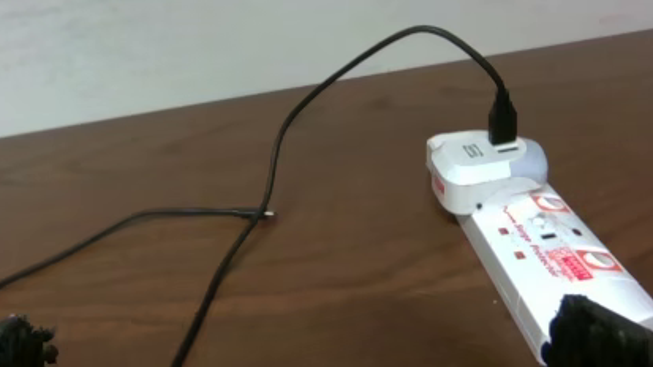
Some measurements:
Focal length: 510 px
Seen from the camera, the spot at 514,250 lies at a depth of 31.4 cm.
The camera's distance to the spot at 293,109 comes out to 55.0 cm.
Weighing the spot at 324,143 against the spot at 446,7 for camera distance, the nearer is the spot at 324,143.
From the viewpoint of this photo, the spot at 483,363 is 28.0 cm away.
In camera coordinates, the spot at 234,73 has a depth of 58.6 cm.
